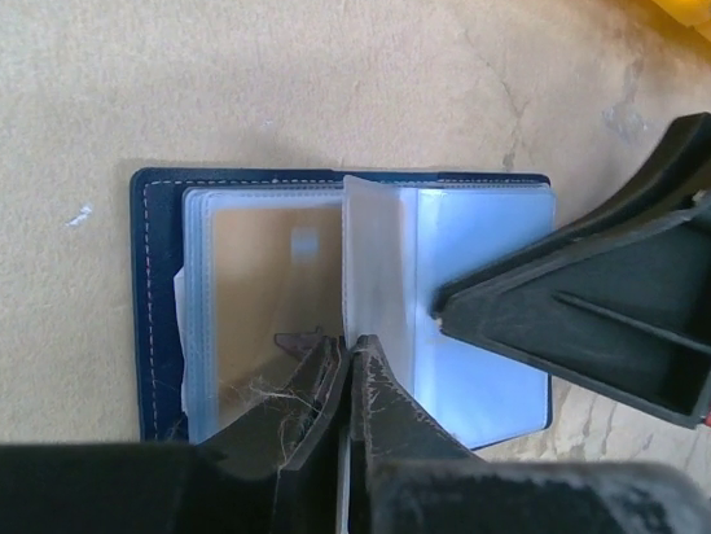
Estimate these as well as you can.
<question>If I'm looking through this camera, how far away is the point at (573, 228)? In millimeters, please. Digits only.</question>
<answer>187</answer>
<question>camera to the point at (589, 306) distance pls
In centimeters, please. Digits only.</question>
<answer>17</answer>
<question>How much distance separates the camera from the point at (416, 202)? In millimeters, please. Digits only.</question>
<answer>181</answer>
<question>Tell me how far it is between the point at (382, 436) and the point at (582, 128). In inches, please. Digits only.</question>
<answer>8</answer>
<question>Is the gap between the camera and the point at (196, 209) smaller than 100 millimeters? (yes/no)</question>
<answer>No.</answer>
